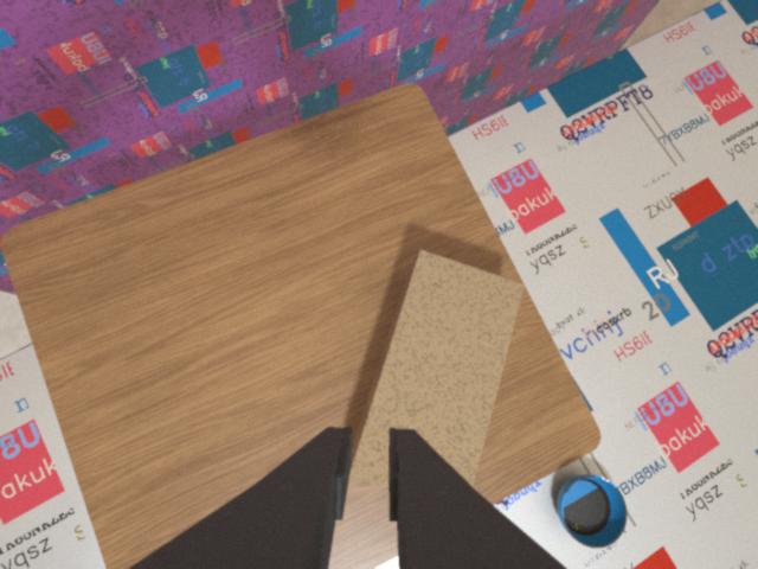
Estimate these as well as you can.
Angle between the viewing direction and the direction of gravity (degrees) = 13
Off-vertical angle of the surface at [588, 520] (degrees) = 90
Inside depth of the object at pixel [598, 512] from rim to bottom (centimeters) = 2.0
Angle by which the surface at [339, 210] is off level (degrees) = 0
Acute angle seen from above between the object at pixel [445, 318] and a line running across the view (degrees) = 72
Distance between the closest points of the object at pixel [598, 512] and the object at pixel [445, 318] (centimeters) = 8.9
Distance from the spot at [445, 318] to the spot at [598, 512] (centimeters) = 22.8
